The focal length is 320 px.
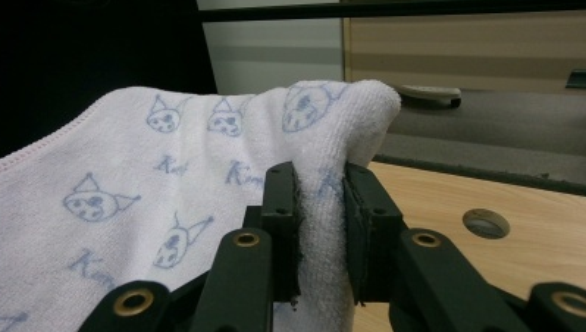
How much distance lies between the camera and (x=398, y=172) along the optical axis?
1.570 ft

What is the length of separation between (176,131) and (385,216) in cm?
11.8

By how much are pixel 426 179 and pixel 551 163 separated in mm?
1200

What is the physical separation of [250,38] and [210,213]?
1.463 meters

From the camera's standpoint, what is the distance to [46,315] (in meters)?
0.088

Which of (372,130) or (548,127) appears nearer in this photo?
(372,130)

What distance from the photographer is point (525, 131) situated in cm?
149.3

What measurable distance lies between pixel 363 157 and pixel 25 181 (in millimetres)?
123

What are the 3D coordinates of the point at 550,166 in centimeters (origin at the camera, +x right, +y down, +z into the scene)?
(103.1, 0.3, 128.4)

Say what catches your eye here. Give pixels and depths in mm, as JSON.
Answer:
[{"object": "towel", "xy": [147, 191], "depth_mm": 124}]

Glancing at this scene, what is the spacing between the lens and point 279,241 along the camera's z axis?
0.246 ft

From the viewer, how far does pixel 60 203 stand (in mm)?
113

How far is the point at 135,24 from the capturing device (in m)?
1.051

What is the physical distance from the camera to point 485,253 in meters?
0.349

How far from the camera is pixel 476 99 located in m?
1.789

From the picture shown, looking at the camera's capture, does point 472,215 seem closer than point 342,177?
No

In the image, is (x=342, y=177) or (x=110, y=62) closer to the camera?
(x=342, y=177)

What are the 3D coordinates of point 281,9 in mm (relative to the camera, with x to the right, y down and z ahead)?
(-37, -498, 1017)
